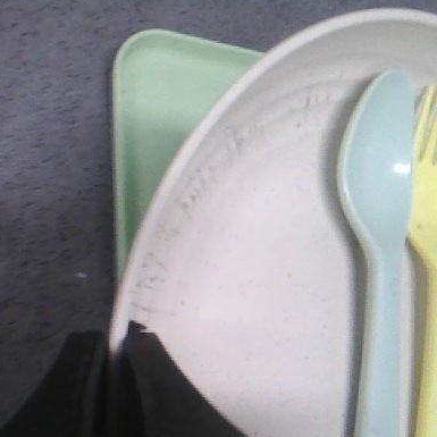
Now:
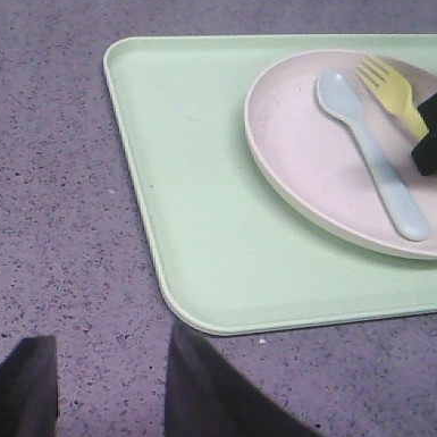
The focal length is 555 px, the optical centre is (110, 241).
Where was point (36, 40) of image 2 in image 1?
out of view
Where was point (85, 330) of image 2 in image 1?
out of view
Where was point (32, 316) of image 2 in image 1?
out of view
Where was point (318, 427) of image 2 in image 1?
out of view
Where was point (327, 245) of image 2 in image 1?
hidden
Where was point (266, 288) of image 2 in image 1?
out of view
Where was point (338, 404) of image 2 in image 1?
out of view
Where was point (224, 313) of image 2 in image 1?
out of view
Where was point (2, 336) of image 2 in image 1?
out of view
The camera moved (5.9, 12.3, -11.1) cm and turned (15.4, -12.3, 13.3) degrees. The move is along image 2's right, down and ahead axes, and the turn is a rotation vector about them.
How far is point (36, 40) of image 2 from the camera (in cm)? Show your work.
Same point in image 1: out of view, so can't triangulate
Depth: about 45.9 cm
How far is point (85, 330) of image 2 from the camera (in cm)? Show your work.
Same point in image 1: out of view, so can't triangulate
Depth: about 30.7 cm
